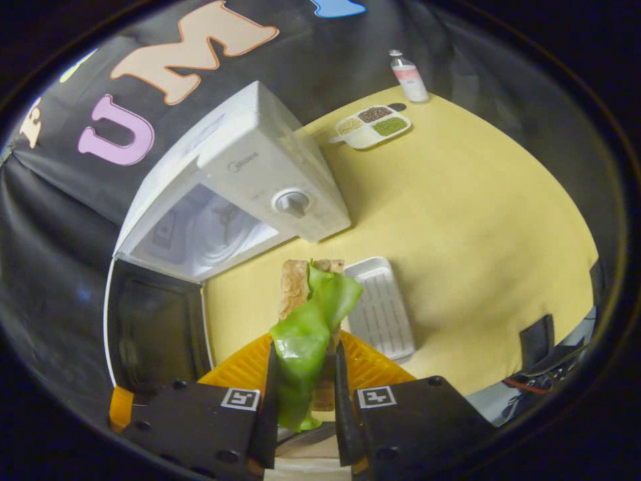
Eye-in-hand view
I need the actual distance from the open microwave @ (249, 174) to the wooden table @ (476, 220), not the on-screen one. (in inches) Use a full sentence.

From the open microwave @ (249, 174) to the wooden table @ (476, 220) it is 12.1 in.

I need the actual distance from the sandwich @ (295, 287) to the empty white tray @ (379, 307), not the on-screen one. (in inches) Use a full sentence.

From the sandwich @ (295, 287) to the empty white tray @ (379, 307) it is 6.9 in.

I need the actual distance from the spot at pixel (334, 231) to the spot at pixel (446, 279), not the on-screen one. (in inches) Use a full sentence.

From the spot at pixel (334, 231) to the spot at pixel (446, 279) it is 7.4 in.

I need the actual distance from the spot at pixel (448, 339) to the spot at pixel (162, 112), not the on-screen one. (in inches) Use a full sentence.

From the spot at pixel (448, 339) to the spot at pixel (162, 112) it is 31.9 in.

I need the actual distance from the spot at pixel (425, 375) to the spot at pixel (414, 316), not the on-screen one. (in inches) Use a full sentence.

From the spot at pixel (425, 375) to the spot at pixel (414, 316) it is 3.9 in.

Is the distance from the camera to the sandwich @ (295, 287) greater than the distance to the empty white tray @ (379, 307)? Return a boolean.

False

Going by depth from the camera, is the spot at pixel (207, 214) the nearer one relative to the wooden table @ (476, 220)? Return a boolean.

False

Of the spot at pixel (446, 279) and the open microwave @ (249, 174), which lies nearer to the camera? Use a full sentence.

In the comparison between the spot at pixel (446, 279) and the open microwave @ (249, 174), the closer to the camera is the open microwave @ (249, 174).

